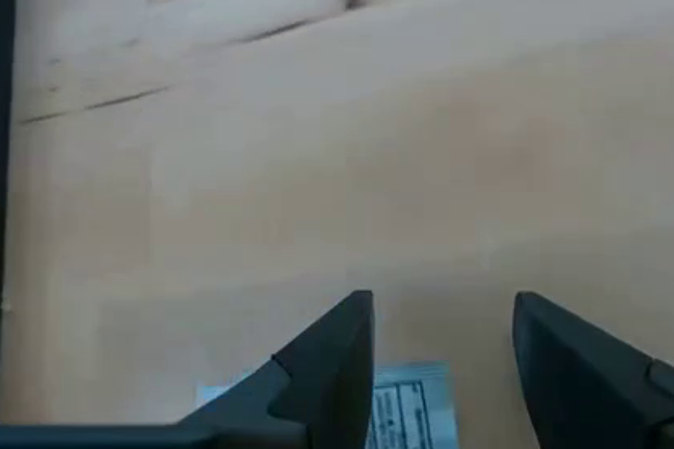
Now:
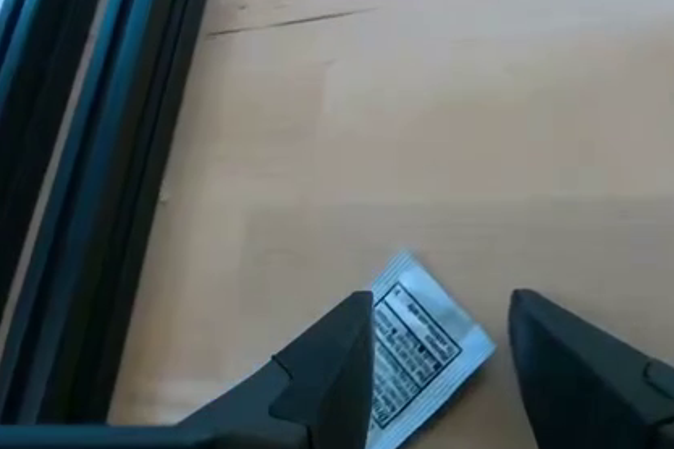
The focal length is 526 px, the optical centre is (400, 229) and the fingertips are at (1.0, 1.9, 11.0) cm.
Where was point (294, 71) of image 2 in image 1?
[118, 156]
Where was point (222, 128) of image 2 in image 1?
[53, 222]
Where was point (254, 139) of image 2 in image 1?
[89, 233]
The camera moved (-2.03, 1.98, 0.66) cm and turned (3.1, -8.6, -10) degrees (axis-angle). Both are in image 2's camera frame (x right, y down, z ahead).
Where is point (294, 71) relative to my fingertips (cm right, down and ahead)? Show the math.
Same point in image 1: (118, 156)
Lens distortion: small
With the camera's turn undone = (118, 156) rotated by (-3.1, 8.6, 10) degrees = (227, 151)
Shift in y = 151 - 71 = 80 px
Pixels from centre = 151 - 229 = -78 px
Depth = (focal length · move down - pixels from centre · move ahead) / shift = (526 · 1.98 - (-78) · 0.66) / 80 = (1041.48 - (-51.48)) / 80 = 1092.96 / 80 = 13.7 cm
Right of the camera = (x - centre x) · depth / focal length = (294 - 400) · 13.7 / 526 = -2.8 cm
Down from the camera = (y - centre y) · depth / focal length = (71 - 229) · 13.7 / 526 = -4.1 cm
From the fingertips = (right, down, depth) - fingertips = (-2.8, -4.1, 13.7) - (1.0, 1.9, 11.0) = (-3.8, -6.0, 2.7) cm
Is that point where the fingertips would close? no
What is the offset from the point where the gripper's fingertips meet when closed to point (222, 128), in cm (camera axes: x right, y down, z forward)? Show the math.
Same point in image 1: (53, 222)
Lens distortion: small
With the camera's turn undone = (53, 222) rotated by (-3.1, 8.6, 10) degrees = (160, 201)
Shift in y = 201 - 128 = 73 px
Pixels from centre = 201 - 229 = -28 px
Depth = (focal length · move down - pixels from centre · move ahead) / shift = (526 · 1.98 - (-28) · 0.66) / 73 = (1041.48 - (-18.48)) / 73 = 1059.96 / 73 = 14.5 cm
Right of the camera = (x - centre x) · depth / focal length = (222 - 400) · 14.5 / 526 = -4.9 cm
Down from the camera = (y - centre y) · depth / focal length = (128 - 229) · 14.5 / 526 = -2.8 cm
From the fingertips = (right, down, depth) - fingertips = (-4.9, -2.8, 14.5) - (1.0, 1.9, 11.0) = (-5.9, -4.7, 3.5) cm
Is that point where the fingertips would close? no
